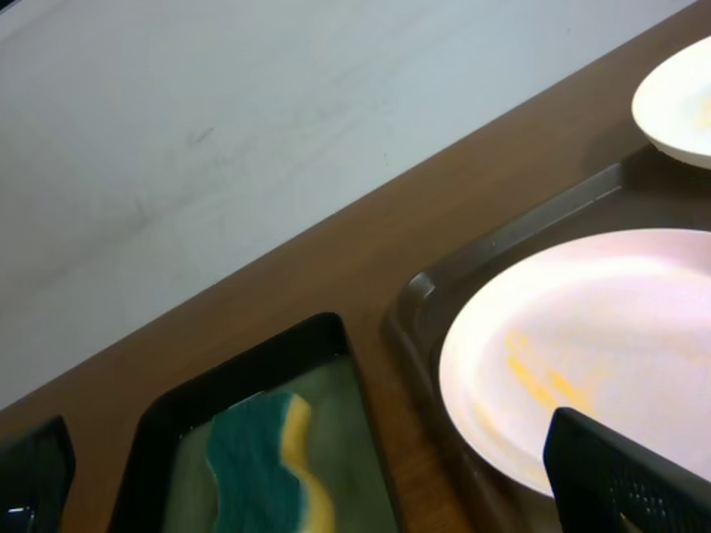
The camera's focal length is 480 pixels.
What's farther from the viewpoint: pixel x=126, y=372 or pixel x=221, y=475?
Pixel x=126, y=372

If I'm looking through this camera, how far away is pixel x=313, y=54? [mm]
Approximately 548 mm

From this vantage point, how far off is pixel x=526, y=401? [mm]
Approximately 282 mm

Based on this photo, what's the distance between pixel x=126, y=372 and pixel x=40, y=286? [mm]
Approximately 170 mm

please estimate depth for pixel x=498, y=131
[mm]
Approximately 599 mm

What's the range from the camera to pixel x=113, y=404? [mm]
Approximately 504 mm

